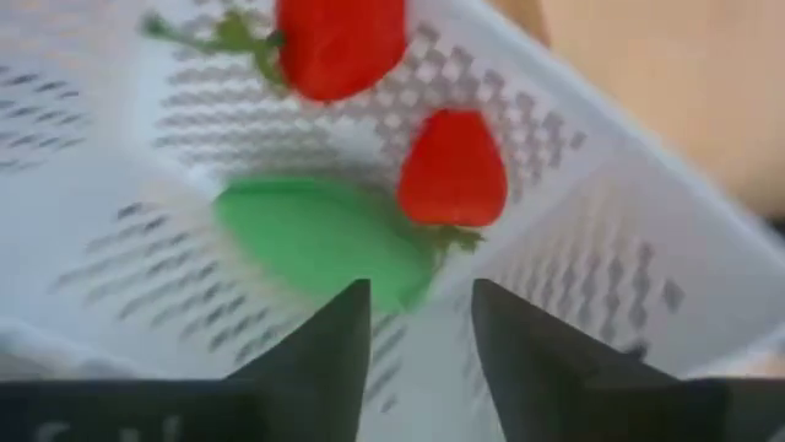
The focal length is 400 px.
**Question:** If the white gridded tupperware tows the red strawberry at pixel (454, 179) behind it, which way is the pair heading in the image, left or right?
**Answer:** Left.

**Question:** If this photo were printed and then turned round through a full circle, which side would the white gridded tupperware be on, right or left?
**Answer:** Left.

